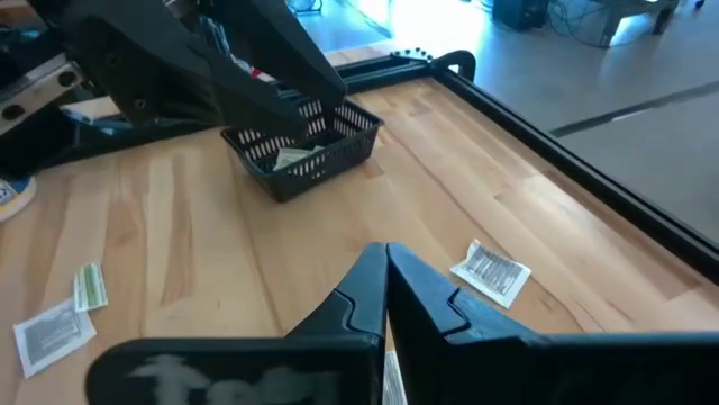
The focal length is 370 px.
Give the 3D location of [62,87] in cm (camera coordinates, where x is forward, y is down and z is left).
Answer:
(13.2, -4.1, 10.8)

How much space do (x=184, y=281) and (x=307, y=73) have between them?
0.259 metres

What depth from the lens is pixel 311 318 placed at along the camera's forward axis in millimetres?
64

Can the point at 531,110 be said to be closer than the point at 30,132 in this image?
No

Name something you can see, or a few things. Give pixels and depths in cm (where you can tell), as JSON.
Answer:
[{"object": "black tray", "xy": [303, 146]}, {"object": "packet", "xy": [492, 271], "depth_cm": 32.1}]

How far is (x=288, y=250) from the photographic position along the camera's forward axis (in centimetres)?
35.2

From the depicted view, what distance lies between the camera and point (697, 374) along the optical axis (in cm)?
3.5

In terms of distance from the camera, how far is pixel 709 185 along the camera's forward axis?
63.42 inches

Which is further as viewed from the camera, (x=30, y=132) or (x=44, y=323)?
(x=44, y=323)

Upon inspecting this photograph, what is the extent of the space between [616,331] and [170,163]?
1.640 ft

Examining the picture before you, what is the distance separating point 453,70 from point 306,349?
62.6 cm

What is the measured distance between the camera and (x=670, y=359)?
35 mm

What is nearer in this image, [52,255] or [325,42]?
[52,255]

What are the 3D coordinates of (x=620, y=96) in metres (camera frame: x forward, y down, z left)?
(2.217, -0.634, -1.608)

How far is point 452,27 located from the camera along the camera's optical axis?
128.14 inches

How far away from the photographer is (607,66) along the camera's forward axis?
2528mm

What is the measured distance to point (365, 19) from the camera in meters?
3.515

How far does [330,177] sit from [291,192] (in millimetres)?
52
